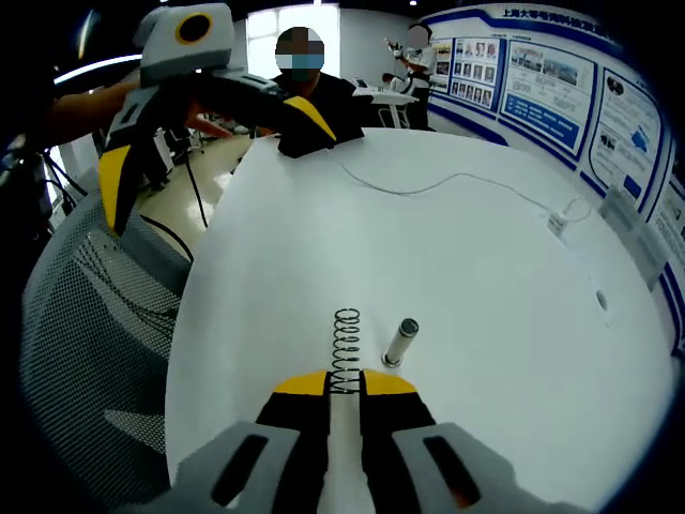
1. how far is it the spring at (345, 347) to the spot at pixel (278, 352)
Round it. Reply in plain English.
Around 5 cm, point to point.
2. how far is it the spot at pixel (463, 148) to the spot at pixel (352, 287)
Round it. Reply in plain English.
Around 60 cm, point to point.
3. how far is it the spot at pixel (383, 103) to the spot at pixel (480, 422)
Round it. Reply in plain English.
Around 220 cm, point to point.
4. how far is it the spot at pixel (331, 302) to the spot at pixel (247, 280)
Round it. Reply in plain English.
Around 9 cm, point to point.
5. Is the camera more than 10 cm away from the spot at pixel (247, 280)? (yes/no)
yes
6. Is it more than 7 cm from the camera to the spring at (345, 347)? (yes/no)
yes
7. In this picture, how far from the camera is the spot at pixel (331, 302)? Round it. Reply in plain English.
About 20 cm.
8. I want the one farther from the camera, the spot at pixel (352, 287) or the spot at pixel (278, 352). Reply in plain English.
The spot at pixel (352, 287) is farther.
